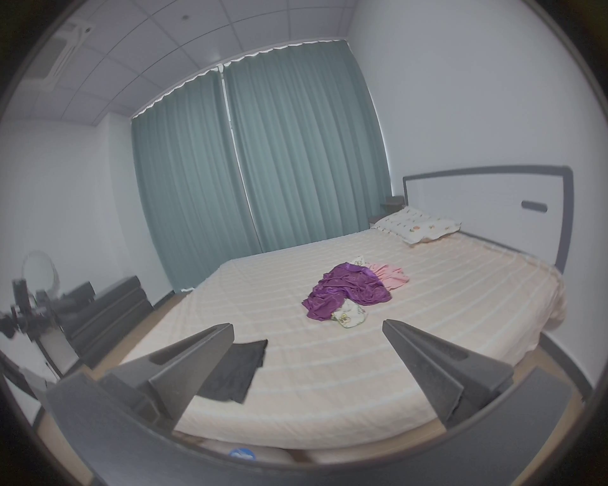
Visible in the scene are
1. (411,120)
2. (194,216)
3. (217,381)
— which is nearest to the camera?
(217,381)

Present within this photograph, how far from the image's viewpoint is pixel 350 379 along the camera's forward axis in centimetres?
33.2

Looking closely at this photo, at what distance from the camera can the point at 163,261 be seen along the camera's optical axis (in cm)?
197.7

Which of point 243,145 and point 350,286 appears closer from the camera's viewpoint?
point 350,286

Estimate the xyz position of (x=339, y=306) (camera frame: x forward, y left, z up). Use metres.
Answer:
(0.551, -0.127, -0.221)

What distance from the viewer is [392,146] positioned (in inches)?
59.20

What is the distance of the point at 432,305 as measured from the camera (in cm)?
47.6

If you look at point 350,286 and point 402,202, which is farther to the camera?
point 402,202

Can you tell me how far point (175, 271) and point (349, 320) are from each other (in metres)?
2.551

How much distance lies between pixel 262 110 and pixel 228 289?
189.4cm

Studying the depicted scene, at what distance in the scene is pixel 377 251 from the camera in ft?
3.425

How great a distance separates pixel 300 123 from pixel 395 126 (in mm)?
1023

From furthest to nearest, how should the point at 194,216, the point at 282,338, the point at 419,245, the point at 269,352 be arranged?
the point at 194,216
the point at 419,245
the point at 282,338
the point at 269,352

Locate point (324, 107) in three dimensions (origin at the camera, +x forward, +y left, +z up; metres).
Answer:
(1.529, -0.241, 1.548)

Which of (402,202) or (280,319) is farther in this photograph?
(402,202)

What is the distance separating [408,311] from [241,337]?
62.4cm

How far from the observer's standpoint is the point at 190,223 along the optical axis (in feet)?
6.097

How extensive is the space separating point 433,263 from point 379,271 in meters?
0.329

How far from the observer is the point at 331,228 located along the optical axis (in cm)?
192.1

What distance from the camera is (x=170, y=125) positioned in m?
1.492

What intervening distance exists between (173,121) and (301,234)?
2309mm

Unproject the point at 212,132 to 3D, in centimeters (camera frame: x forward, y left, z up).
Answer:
(156.8, 108.7, 132.0)

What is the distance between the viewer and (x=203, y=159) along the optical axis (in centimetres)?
165.8
